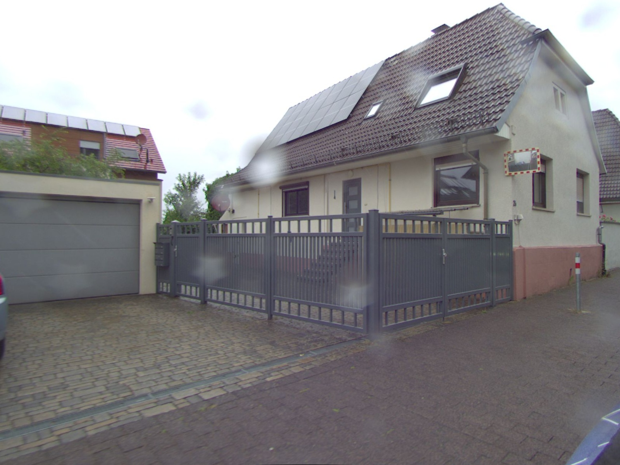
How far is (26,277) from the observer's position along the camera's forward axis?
7.84 metres

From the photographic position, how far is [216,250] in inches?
305

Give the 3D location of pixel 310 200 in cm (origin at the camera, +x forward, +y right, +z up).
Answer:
(1407, 2, 114)

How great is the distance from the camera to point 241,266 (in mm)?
7201

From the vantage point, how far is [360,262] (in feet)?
17.5

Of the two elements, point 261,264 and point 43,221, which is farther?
point 43,221

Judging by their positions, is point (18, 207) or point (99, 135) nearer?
point (18, 207)

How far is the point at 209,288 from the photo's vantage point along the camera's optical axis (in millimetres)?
8006

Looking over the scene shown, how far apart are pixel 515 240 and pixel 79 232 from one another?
9.55 metres

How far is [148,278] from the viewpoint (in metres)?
9.28

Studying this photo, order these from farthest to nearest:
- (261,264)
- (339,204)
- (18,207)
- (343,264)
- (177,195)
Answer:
1. (177,195)
2. (339,204)
3. (18,207)
4. (261,264)
5. (343,264)

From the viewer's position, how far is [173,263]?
8.76m

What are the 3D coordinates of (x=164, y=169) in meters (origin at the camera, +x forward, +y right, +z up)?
(28.17, -10.74, 4.47)

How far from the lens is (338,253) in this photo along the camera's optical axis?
5.63 metres

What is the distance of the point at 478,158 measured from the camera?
858 centimetres

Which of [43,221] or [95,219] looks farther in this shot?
[95,219]

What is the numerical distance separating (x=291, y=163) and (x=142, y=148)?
63.9ft

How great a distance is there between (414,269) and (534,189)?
5.91 meters

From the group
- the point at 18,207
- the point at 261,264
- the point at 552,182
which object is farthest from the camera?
the point at 552,182

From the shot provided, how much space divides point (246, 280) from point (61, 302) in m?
4.13

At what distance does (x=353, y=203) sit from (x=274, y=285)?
6.55 metres

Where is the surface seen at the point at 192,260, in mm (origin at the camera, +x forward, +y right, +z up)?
(8283, -2543, -582)

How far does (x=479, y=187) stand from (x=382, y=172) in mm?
3021
